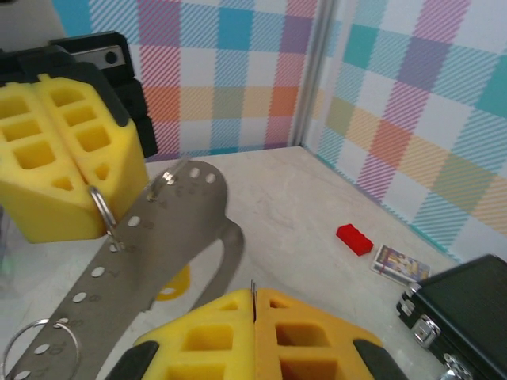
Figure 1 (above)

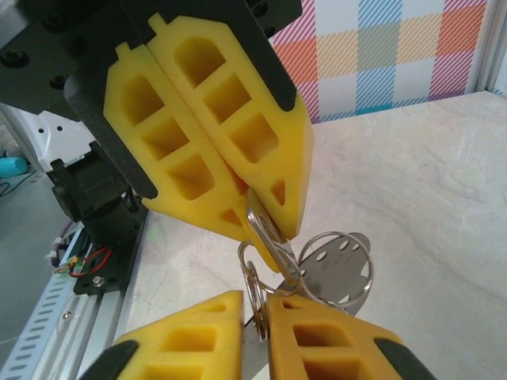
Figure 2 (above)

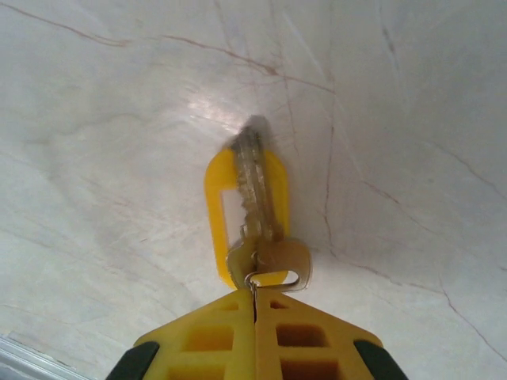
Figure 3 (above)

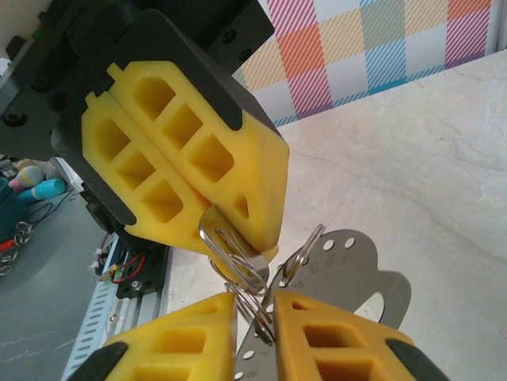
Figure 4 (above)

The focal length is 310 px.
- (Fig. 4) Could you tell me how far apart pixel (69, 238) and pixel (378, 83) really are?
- About 743mm, straight-line.
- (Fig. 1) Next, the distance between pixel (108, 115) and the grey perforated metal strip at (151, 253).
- 54mm
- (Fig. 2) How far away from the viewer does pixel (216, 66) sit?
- 81mm.
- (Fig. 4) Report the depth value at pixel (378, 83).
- It's 713mm away.
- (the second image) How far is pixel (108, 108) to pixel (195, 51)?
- Around 27mm, point to point.
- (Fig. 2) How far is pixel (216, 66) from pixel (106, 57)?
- ~28mm
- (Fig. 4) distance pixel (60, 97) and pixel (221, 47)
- Roughly 62mm in a straight line.
